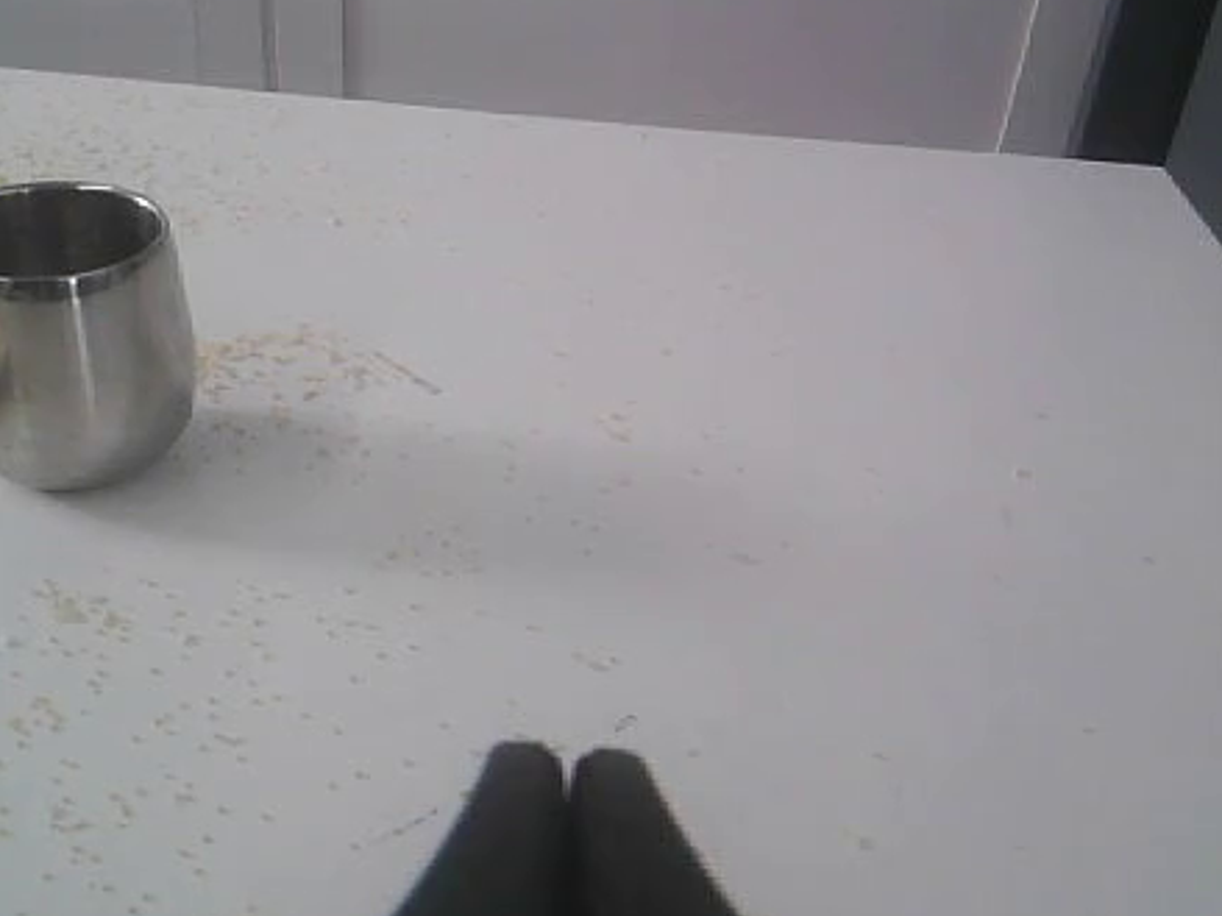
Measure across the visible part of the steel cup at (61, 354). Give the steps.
Actual span ≈ 9.7 cm
Opposite edges: (35, 181), (82, 490)
Apparent span = √((82 - 35)² + (490 - 181)²) = 313 px
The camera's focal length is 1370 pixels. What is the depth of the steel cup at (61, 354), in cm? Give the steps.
Depth = focal length · actual span / apparent span = 1370 · 9.7 / 313 = 42.5 cm
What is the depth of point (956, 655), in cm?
38.8
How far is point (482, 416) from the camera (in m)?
0.482
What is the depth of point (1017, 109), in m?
0.936
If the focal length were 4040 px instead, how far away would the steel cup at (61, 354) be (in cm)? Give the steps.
Depth = focal length · actual span / apparent span = 4040 · 9.7 / 313 = 125.2 cm
